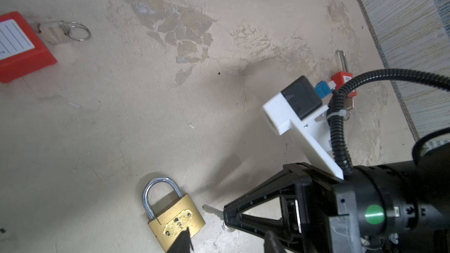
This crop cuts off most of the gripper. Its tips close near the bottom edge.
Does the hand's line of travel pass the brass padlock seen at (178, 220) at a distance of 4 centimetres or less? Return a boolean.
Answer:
False
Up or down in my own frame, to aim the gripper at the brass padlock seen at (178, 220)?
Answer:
Down
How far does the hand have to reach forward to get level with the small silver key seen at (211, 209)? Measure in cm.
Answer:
Around 8.9 centimetres
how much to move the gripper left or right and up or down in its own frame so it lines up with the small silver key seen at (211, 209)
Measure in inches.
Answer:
0.7 inches left, 2.7 inches down
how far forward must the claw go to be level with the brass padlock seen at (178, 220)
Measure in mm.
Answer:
Around 67 millimetres
